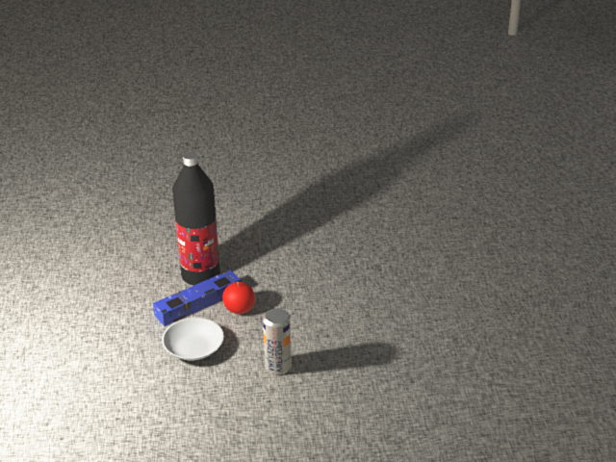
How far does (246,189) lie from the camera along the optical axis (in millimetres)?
2588

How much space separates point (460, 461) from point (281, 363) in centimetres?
40.0

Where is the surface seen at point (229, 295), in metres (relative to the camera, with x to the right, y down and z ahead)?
(-0.165, 0.137, 2.156)

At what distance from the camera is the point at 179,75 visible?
3.102 meters

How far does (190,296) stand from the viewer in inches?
85.90

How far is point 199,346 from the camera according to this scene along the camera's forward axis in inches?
82.81

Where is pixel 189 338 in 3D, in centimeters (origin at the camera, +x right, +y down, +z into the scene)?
(-24.7, 22.3, 212.3)

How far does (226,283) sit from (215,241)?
3.79 inches

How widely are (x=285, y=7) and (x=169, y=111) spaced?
2.602 feet

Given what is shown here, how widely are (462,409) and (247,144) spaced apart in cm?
109.3

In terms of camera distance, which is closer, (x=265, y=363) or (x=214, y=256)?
(x=265, y=363)

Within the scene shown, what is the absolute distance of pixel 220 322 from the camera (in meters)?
2.168

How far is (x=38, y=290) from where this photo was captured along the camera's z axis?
2.264m

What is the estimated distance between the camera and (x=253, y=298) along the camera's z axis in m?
2.171

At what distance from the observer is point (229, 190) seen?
258.5 cm

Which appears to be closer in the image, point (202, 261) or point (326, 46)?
point (202, 261)

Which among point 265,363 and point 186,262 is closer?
point 265,363
